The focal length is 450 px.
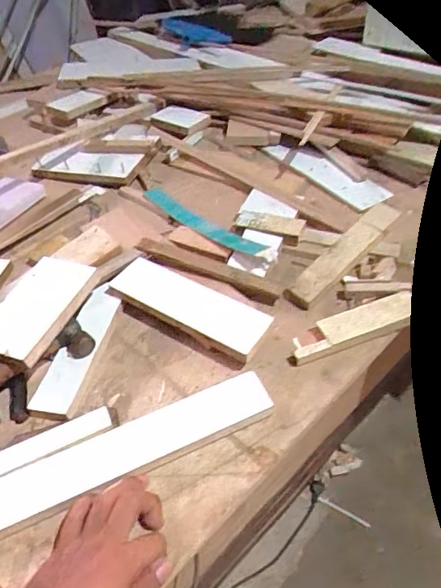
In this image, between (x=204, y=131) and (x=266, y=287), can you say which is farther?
(x=204, y=131)

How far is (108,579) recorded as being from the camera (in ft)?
1.153

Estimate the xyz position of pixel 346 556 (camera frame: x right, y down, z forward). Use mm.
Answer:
(280, 586, 1014)

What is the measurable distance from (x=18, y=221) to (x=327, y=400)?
0.557 meters

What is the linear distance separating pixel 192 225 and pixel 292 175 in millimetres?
219

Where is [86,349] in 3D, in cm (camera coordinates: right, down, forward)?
(-15.7, 6.4, 52.9)

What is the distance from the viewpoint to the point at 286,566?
1009mm

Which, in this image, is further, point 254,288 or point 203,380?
point 254,288

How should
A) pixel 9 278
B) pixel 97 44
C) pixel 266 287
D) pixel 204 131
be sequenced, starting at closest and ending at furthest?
pixel 266 287 → pixel 9 278 → pixel 204 131 → pixel 97 44

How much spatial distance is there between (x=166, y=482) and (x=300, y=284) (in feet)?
0.943

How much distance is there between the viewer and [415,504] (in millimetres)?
1052

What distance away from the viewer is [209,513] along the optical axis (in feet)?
1.390

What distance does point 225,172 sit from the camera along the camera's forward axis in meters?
0.805

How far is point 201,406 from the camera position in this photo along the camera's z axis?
1.544 feet

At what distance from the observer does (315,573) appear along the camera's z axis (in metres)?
0.997

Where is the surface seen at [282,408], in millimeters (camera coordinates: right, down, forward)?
(67, 124, 493)

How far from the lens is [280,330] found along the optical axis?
566 millimetres

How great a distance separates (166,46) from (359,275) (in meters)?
0.960

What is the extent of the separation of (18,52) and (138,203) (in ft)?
6.350

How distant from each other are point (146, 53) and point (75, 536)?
1.165 m

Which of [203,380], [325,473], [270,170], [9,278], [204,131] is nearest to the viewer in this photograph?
[203,380]

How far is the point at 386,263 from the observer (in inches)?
23.82

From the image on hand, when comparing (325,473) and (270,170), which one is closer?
(270,170)
